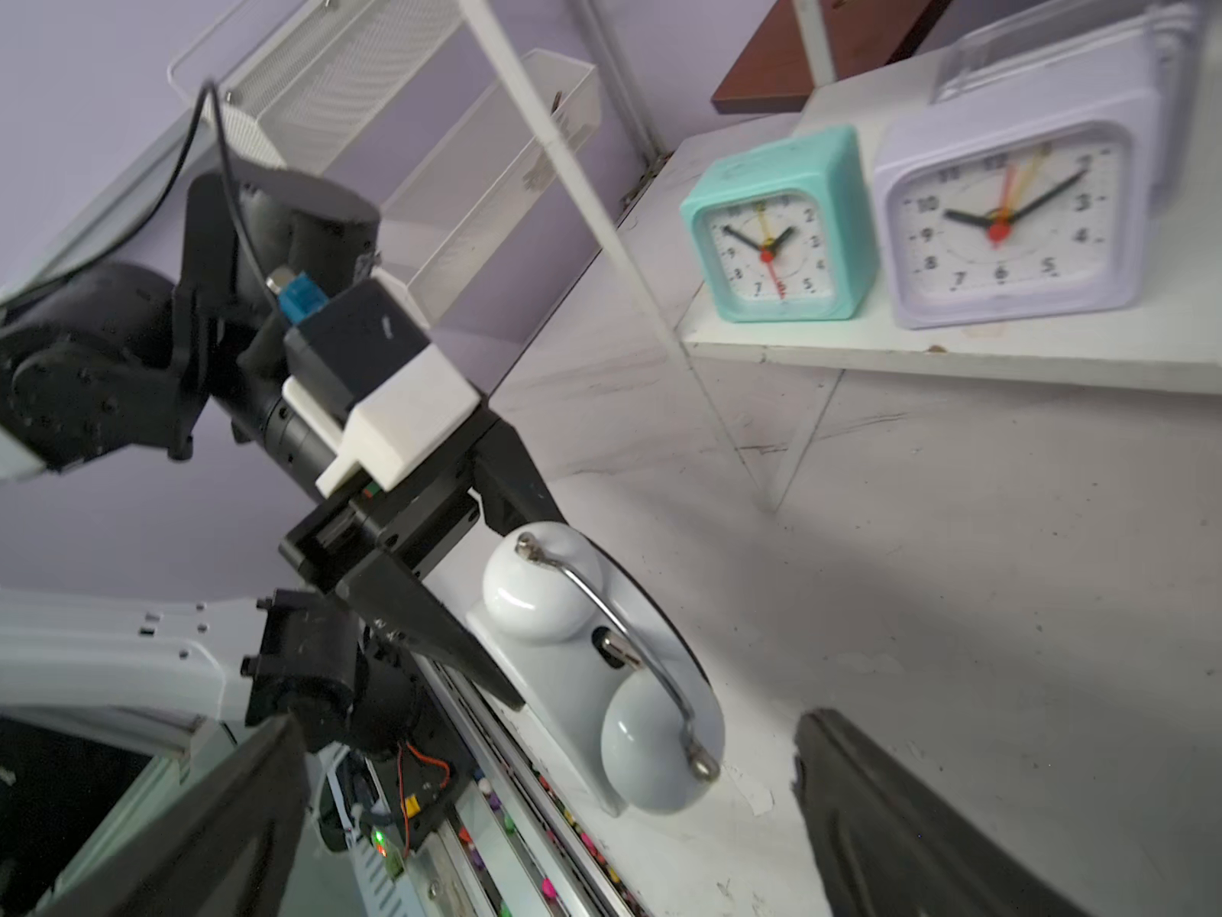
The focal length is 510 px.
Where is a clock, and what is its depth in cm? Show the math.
Location: (584, 659)
Opposite edges: (536, 716), (668, 619)
Size in the image = sqrt((668 - 536)^2 + (716 - 619)^2) = 164 px
True size: about 4.6 cm
Distance from the camera = focal length * true size / size in the image = 510 * 4.6 / 164 = 14.3 cm
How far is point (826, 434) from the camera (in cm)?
37.2
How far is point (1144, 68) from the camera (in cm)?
12.3
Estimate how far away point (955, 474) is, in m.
0.307
